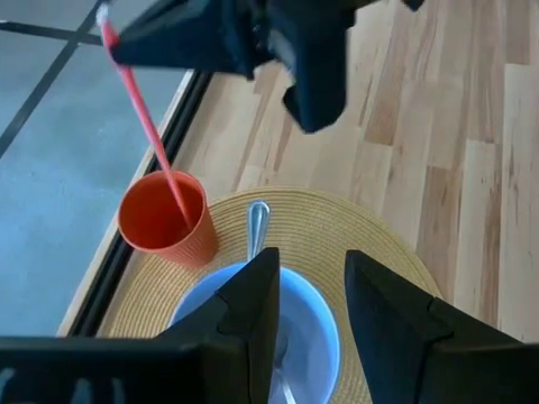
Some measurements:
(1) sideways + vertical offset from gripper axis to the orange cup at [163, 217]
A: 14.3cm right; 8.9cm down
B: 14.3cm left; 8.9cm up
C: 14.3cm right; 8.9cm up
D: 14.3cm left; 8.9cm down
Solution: D
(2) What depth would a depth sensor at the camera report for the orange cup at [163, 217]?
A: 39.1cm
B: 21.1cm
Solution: A
